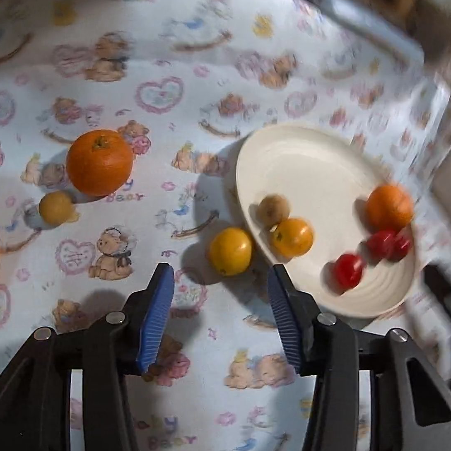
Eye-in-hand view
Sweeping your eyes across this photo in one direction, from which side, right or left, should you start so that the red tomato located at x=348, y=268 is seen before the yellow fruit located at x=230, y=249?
right
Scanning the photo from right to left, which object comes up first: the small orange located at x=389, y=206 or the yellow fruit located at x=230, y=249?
the small orange
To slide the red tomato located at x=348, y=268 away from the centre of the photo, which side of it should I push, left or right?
left
